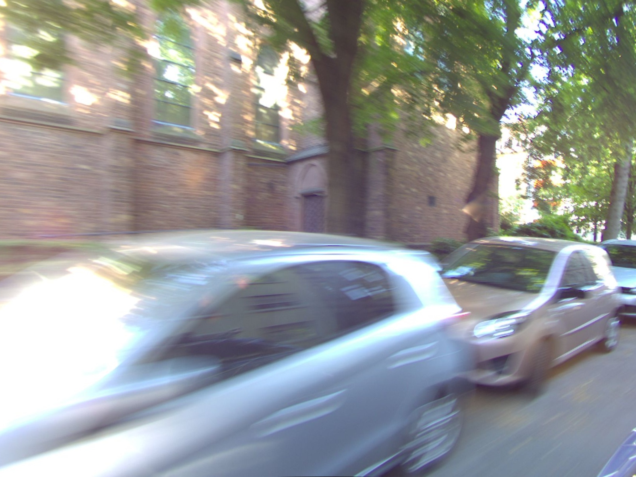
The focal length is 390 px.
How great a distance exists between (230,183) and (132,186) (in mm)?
3957

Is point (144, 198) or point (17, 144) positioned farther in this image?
point (144, 198)

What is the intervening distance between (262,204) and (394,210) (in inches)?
262

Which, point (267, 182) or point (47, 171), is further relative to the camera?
point (267, 182)

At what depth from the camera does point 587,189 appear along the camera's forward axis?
26459mm

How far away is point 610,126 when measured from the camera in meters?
11.1

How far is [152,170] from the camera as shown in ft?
55.3

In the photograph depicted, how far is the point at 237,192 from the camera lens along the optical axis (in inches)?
709

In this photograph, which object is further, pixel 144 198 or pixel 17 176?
pixel 144 198

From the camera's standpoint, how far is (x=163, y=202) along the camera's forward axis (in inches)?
677

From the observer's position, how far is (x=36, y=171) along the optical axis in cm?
1442

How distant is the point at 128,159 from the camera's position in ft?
49.8

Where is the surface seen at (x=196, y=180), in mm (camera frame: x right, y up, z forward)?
(-5510, 2548, 18039)

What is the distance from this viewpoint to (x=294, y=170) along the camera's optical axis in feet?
67.4

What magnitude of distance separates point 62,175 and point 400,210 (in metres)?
14.4

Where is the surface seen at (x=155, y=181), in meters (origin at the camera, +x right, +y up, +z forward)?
(-6.87, 2.34, 16.90)

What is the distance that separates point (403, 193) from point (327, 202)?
11.8 meters

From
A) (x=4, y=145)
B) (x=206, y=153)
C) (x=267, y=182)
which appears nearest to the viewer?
(x=4, y=145)

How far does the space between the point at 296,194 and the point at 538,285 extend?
663 inches

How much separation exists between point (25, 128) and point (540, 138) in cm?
1969

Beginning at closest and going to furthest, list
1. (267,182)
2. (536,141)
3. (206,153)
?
(536,141)
(206,153)
(267,182)

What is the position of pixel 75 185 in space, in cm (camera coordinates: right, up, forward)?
(-915, 193, 1515)

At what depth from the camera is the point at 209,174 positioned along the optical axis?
1836 cm
